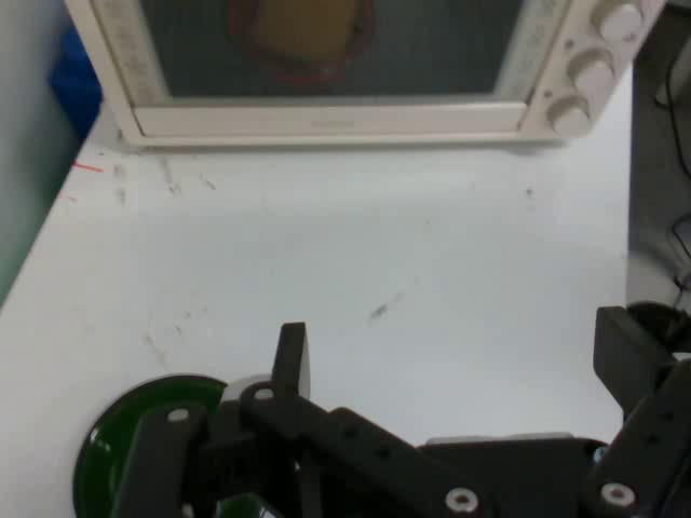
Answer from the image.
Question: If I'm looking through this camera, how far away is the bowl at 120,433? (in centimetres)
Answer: Approx. 57.4 cm.

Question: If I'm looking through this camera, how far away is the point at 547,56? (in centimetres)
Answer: Approx. 61.0 cm.

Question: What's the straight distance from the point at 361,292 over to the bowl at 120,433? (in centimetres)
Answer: Approx. 25.7 cm.

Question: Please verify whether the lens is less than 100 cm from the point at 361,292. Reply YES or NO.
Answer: YES.

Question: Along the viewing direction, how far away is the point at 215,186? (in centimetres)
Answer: Approx. 71.4 cm.

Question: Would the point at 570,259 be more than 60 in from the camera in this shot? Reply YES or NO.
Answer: NO.

